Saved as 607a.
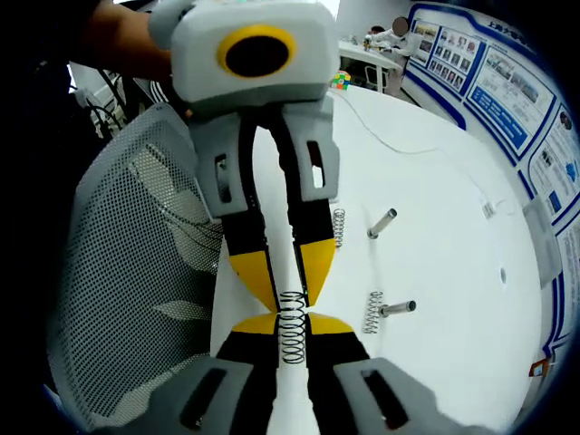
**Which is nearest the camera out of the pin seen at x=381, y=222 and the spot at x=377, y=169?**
pin seen at x=381, y=222

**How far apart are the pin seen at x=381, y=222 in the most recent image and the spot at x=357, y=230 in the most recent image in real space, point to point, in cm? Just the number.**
4.2

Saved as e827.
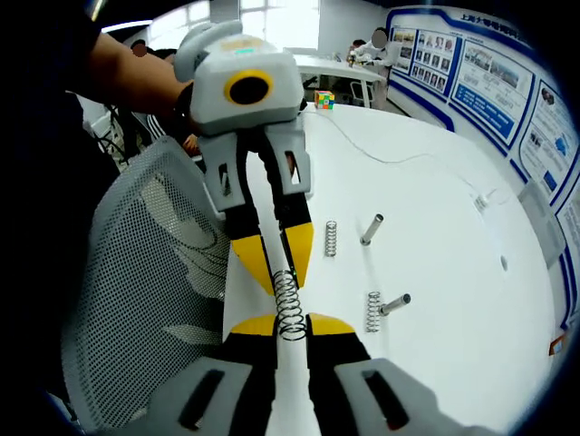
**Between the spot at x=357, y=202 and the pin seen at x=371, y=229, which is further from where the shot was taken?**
spot at x=357, y=202

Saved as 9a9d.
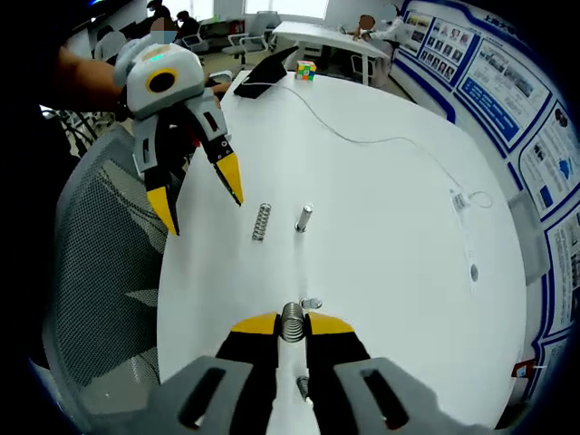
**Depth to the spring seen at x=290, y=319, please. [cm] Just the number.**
10.9

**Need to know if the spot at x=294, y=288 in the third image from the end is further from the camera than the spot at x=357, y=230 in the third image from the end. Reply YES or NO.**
NO

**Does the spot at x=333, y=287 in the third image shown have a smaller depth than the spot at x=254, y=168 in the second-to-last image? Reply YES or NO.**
YES

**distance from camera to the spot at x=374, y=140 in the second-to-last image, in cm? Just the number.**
45.4

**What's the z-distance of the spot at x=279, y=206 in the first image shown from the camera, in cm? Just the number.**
25.7

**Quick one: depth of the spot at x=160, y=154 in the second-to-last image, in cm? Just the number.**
17.8

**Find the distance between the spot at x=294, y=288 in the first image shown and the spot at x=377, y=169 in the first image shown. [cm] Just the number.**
25.1

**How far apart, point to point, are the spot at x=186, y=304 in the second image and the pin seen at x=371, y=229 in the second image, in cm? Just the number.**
26.2

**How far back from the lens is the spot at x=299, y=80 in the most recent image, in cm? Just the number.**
48.4

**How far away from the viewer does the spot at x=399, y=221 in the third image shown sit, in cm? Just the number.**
29.4

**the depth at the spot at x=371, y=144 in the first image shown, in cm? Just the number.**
34.8

